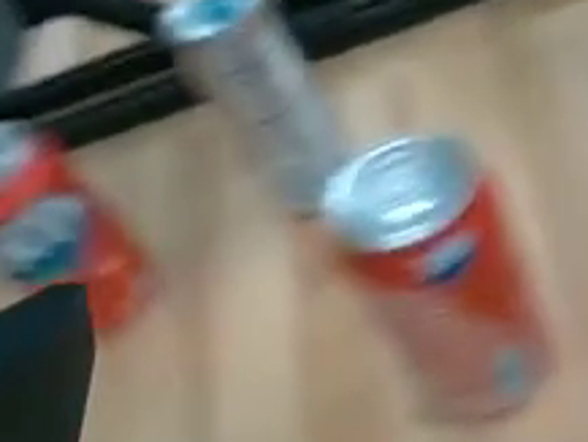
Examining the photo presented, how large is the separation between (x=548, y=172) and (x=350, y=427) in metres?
0.17

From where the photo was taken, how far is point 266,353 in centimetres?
45.2

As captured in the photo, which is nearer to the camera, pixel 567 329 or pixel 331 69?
pixel 567 329

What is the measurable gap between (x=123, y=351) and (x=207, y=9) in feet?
0.64

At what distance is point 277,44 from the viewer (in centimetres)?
43.3

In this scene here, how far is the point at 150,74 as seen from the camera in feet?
2.15

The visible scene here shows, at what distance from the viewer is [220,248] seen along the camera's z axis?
516 millimetres

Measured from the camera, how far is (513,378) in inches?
14.09

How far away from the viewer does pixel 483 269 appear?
0.31 m

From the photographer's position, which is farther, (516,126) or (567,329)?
(516,126)

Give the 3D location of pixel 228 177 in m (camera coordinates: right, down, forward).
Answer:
(-0.040, -0.028, 0.553)

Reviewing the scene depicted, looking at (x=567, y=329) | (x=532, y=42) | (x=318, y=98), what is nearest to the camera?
(x=567, y=329)

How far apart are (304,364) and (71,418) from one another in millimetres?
342

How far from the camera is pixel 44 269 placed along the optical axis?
0.45m

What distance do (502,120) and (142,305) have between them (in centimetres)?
22.7

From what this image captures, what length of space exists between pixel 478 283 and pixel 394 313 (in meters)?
0.03

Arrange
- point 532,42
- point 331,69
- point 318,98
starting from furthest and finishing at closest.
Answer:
point 331,69, point 532,42, point 318,98

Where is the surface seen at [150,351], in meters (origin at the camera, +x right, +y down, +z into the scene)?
(-0.077, 0.070, 0.487)

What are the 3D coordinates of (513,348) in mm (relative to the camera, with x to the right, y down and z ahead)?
(87, 50, 345)

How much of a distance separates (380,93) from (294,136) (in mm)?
108

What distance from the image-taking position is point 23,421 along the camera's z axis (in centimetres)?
8.9

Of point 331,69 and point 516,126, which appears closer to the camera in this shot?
point 516,126

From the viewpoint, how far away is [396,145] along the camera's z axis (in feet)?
1.08
